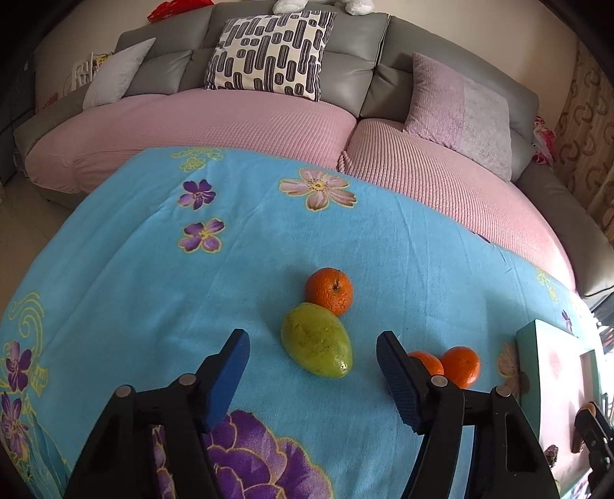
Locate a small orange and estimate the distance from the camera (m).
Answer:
(329, 290), 0.161 m

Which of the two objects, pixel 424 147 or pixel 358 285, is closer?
pixel 358 285

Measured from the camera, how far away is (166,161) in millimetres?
250

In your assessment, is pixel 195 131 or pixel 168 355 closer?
pixel 168 355

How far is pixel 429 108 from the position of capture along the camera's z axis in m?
0.496

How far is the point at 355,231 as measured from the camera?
0.232 meters

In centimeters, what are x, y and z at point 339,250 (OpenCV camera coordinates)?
(2.6, -1.9, 21.3)

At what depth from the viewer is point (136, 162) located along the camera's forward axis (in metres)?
0.244

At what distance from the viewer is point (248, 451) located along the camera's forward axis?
10.3cm

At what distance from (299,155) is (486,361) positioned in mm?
386

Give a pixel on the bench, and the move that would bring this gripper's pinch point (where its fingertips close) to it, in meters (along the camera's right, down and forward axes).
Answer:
[153,276], offset (-0.125, -0.030, 0.027)

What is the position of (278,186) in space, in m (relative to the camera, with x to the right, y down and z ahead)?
(-0.037, -0.095, 0.251)

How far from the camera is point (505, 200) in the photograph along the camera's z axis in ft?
1.338

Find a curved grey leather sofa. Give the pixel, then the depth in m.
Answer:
(345, 77), 0.609 m

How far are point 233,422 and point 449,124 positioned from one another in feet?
2.521

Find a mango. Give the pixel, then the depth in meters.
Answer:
(316, 345), 0.131 meters

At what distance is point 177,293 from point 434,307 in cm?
21.8

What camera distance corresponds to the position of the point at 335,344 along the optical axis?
0.437ft

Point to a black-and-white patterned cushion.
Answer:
[268,53]

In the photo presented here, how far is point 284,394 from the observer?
132 mm

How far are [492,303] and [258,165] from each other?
0.328 meters

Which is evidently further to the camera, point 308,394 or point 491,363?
point 491,363
